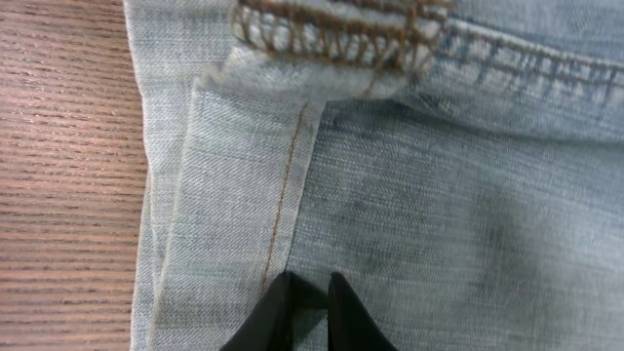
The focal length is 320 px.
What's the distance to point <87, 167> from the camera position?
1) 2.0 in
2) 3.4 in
2
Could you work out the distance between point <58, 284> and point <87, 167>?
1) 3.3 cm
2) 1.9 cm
1
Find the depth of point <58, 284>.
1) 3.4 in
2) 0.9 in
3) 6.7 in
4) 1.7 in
1
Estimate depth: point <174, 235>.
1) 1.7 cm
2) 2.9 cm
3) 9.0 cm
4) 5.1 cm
3
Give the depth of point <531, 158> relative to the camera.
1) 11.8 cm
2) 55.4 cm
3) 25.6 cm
1
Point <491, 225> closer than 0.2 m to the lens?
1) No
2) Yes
2
